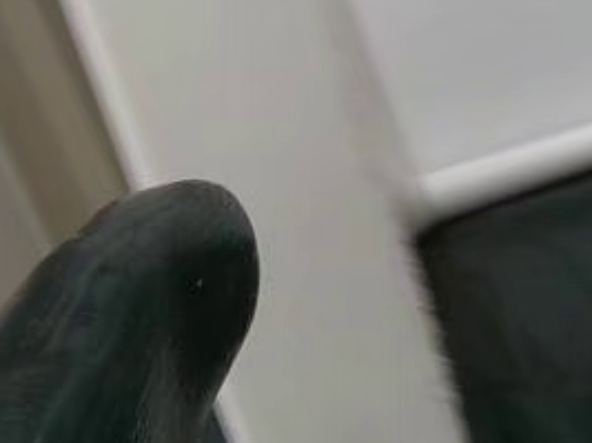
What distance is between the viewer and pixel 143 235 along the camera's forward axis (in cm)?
8.2

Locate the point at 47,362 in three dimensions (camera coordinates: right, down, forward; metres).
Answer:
(-0.017, 0.010, 0.066)

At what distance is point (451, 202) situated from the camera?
0.685 meters

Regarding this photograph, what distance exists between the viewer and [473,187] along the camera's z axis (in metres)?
0.688

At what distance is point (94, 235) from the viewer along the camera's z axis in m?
0.082

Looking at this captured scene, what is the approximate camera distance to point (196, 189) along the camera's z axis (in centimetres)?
9.7

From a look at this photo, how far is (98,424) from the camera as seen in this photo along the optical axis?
66 mm

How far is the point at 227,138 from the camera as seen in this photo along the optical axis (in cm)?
15.6

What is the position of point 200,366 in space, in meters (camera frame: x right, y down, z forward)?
(-0.009, 0.014, 0.091)

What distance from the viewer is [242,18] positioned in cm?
15.0

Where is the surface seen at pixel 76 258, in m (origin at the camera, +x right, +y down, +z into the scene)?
(-0.018, 0.003, 0.078)

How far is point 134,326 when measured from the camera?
73 millimetres
